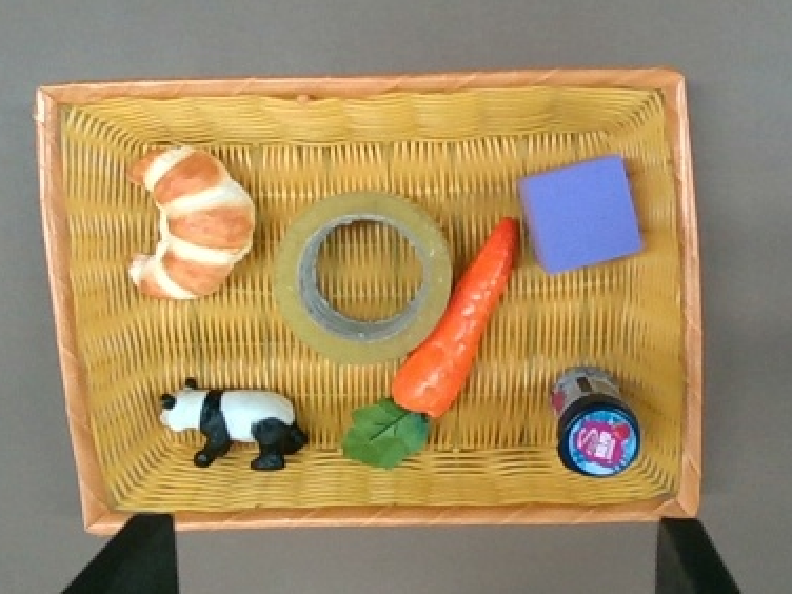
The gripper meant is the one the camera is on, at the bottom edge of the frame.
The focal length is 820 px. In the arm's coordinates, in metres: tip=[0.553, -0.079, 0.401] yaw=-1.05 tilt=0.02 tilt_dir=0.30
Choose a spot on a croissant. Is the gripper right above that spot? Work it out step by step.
Croissant: at (205, 207)
Where the gripper would land: (450, 315)
Error right in the picture ≈ -0.150 m
Error up in the picture ≈ 0.071 m
Picture right, in the arm's axes = (cos(yaw), sin(yaw)) = (cos(-1.05), sin(-1.05)) = (0.498, -0.867)
Picture up, in the arm's axes = (-sin(yaw), cos(yaw)) = (0.867, 0.498)
Move = error right * picture right + error up * picture up = -0.150 * (0.498, -0.867) + 0.071 * (0.867, 0.498) = (-0.013, 0.165) m
Goal = tip + move = (0.553, -0.079) + (-0.013, 0.165) = (0.540, 0.086) m
Length of the move = sqrt((-0.013)^2 + 0.165^2) = 0.166 m
Lined up (within 0.02 m)? 0.166 >= 0.02, so no
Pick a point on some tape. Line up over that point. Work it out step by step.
Tape: at (350, 342)
Where the gripper would land: (450, 315)
Error right in the picture ≈ -0.063 m
Error up in the picture ≈ -0.015 m
Picture right, in the arm's axes = (cos(yaw), sin(yaw)) = (cos(-1.05), sin(-1.05)) = (0.498, -0.867)
Picture up, in the arm's axes = (-sin(yaw), cos(yaw)) = (0.867, 0.498)
Move = error right * picture right + error up * picture up = -0.063 * (0.498, -0.867) + (-0.015) * (0.867, 0.498) = (-0.044, 0.047) m
Goal = tip + move = (0.553, -0.079) + (-0.044, 0.047) = (0.509, -0.032) m
Length of the move = sqrt((-0.044)^2 + 0.047^2) = 0.064 m
Lined up before moving (within 0.02 m)? 0.064 >= 0.02, so no
